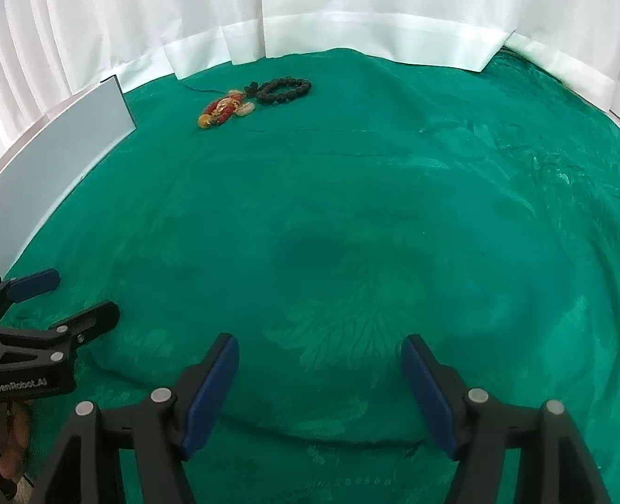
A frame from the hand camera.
> depth of pixel [483, 58]
Answer in a sentence.
The camera is 342 millimetres from pixel [483, 58].
> depth of pixel [277, 442]
Tell me briefly.
100 millimetres or so.
> how far away is pixel [414, 125] from the camera in this shot
Tell me briefly.
Depth: 232 millimetres.
> Need depth of pixel [324, 257] from the camera. Tell me briefly.
About 156 millimetres from the camera.
